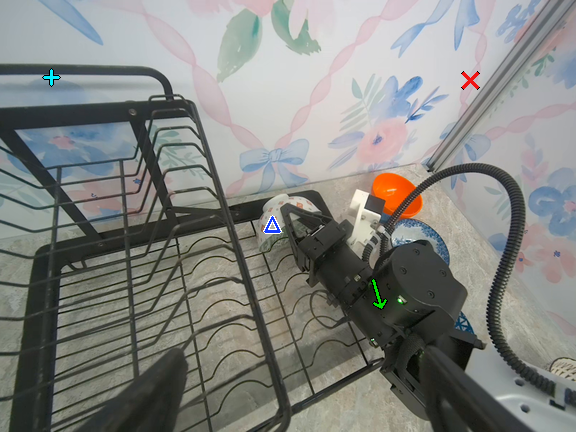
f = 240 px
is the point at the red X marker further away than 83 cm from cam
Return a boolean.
False

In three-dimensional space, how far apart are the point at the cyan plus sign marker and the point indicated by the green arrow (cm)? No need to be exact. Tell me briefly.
About 42 cm apart.

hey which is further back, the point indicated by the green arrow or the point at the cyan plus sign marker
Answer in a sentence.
I'd go with the point at the cyan plus sign marker.

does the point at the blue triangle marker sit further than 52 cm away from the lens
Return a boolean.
False

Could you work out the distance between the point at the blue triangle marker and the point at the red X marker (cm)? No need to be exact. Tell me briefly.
54 cm

